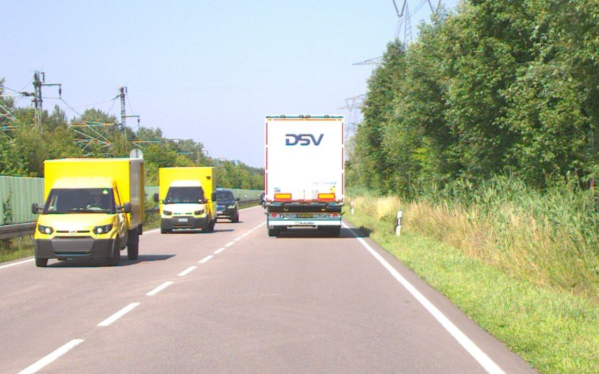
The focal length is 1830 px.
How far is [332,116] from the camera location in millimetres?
58291

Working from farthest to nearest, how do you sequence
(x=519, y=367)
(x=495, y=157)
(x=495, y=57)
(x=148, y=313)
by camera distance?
(x=495, y=157), (x=495, y=57), (x=148, y=313), (x=519, y=367)

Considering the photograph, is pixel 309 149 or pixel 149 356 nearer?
pixel 149 356

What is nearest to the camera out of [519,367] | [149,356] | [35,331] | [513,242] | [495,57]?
[519,367]

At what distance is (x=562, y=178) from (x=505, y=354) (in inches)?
1174

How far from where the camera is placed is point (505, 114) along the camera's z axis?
2099 inches

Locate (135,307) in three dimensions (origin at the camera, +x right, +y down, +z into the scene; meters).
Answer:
(-2.10, 1.53, 23.42)

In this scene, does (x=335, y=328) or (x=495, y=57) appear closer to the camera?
(x=335, y=328)

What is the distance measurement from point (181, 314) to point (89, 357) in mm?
5610

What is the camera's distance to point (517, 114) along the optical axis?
52990mm

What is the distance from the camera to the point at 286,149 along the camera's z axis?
191 feet

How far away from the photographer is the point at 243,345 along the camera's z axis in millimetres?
17932

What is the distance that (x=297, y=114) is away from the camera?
5810cm

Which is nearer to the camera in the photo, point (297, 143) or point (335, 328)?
point (335, 328)

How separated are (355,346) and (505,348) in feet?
4.79

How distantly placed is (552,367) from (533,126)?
32.8 meters

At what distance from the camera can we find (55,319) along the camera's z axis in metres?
21.4

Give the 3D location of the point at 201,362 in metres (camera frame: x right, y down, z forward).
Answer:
(-0.86, 1.54, 16.15)

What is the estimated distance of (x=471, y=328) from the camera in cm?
1972

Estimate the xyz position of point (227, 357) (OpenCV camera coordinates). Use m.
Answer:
(-0.65, 1.52, 16.35)

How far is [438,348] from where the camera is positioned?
57.6ft

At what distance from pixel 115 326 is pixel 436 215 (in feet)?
128

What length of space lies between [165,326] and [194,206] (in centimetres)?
4764
